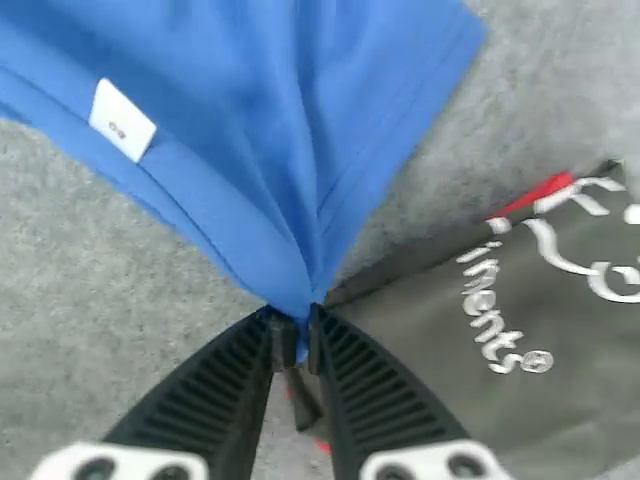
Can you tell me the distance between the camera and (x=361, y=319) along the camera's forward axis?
180 mm

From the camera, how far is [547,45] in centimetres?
19.7

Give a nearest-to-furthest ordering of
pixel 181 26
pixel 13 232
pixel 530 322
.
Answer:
pixel 181 26 → pixel 13 232 → pixel 530 322

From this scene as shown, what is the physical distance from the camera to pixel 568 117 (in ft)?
0.685

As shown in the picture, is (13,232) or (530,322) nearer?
(13,232)

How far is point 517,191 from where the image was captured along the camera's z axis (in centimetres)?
21.5

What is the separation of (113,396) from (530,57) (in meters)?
0.239

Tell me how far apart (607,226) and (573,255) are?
19mm

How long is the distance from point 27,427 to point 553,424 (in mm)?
244

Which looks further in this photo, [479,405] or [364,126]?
[479,405]

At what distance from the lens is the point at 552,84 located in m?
0.203

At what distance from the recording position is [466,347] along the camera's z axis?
0.669 feet

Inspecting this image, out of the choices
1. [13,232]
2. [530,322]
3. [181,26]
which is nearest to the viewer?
[181,26]

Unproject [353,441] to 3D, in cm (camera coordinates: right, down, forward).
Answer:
(0.4, 3.7, 8.4)

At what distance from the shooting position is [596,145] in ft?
0.710

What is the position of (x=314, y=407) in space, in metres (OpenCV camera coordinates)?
(-0.007, 0.072, 0.194)

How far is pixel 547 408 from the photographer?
21.8 cm

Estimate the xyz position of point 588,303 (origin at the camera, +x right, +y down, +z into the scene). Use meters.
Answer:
(0.118, 0.029, 0.207)

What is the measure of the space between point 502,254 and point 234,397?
5.32 inches

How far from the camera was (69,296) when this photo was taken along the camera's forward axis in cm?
18.8

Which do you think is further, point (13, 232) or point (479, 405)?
point (479, 405)

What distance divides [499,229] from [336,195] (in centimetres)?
7.3

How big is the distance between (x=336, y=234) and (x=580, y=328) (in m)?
0.125
